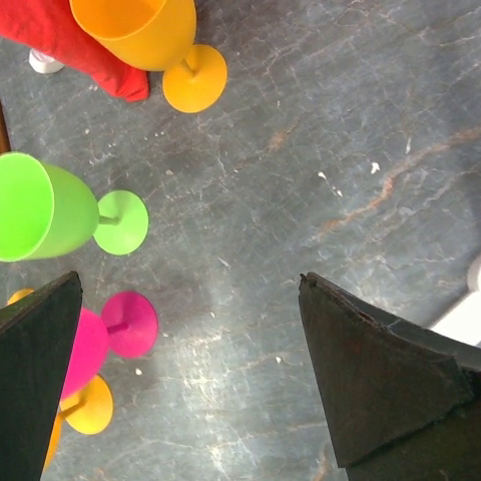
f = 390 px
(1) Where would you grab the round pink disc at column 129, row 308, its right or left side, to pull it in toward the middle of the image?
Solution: Right
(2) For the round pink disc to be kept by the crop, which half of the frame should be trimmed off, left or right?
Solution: Right
